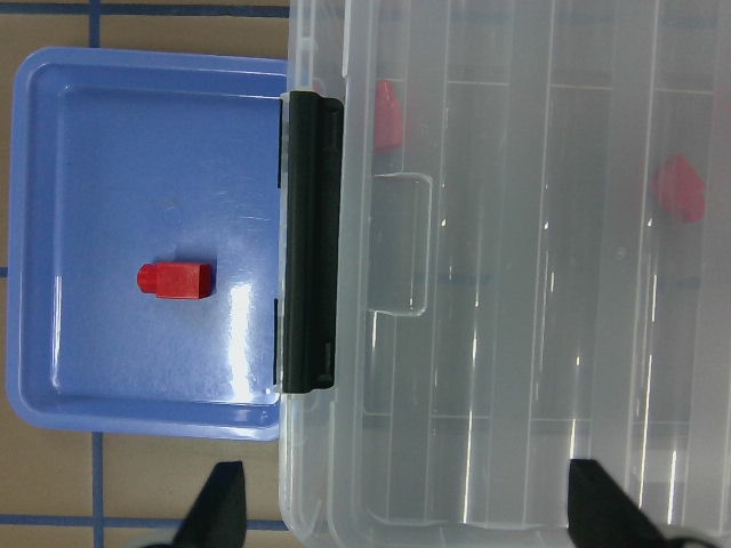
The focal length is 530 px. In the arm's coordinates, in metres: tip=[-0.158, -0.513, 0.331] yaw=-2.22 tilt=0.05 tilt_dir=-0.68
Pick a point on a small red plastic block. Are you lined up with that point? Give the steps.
Small red plastic block: at (171, 280)
Spot straight below the gripper: (381, 320)
Gap right in the image: about -0.182 m
Gap up in the image: about 0.041 m
Image right, in the arm's axes = (cos(yaw), sin(yaw)) = (cos(-2.22), sin(-2.22)) = (-0.605, -0.797)
Image up, in the arm's axes = (-sin(yaw), cos(yaw)) = (0.797, -0.605)
Move = gap right * image right + gap up * image up = -0.182 * (-0.605, -0.797) + 0.041 * (0.797, -0.605) = (0.143, 0.120) m
Goal = tip + move = (-0.158, -0.513) + (0.143, 0.120) = (-0.015, -0.393) m
Length of the move = sqrt(0.143^2 + 0.120^2) = 0.187 m
Lined up (within 0.02 m)? 0.187 >= 0.02, so no
